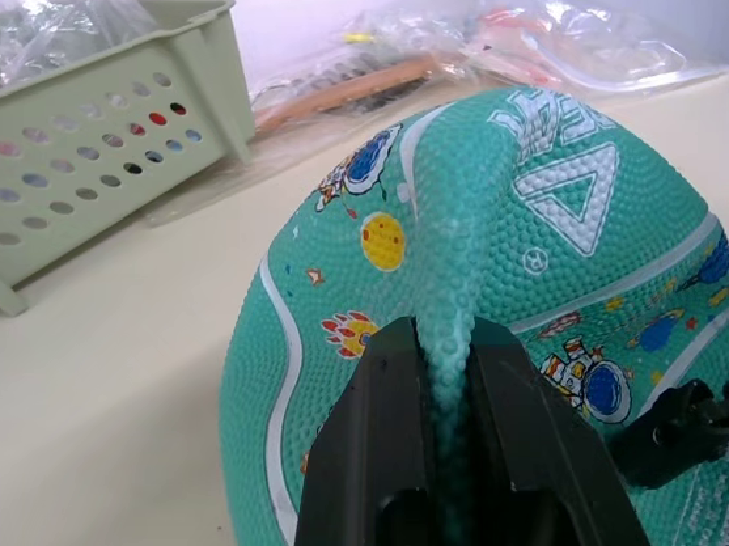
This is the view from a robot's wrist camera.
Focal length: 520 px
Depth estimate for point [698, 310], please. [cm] 14.6
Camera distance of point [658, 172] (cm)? 12.8
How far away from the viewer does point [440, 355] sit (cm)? 7.4
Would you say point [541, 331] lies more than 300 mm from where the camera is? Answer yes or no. no
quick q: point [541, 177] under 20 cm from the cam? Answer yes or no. yes
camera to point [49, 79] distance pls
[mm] 301
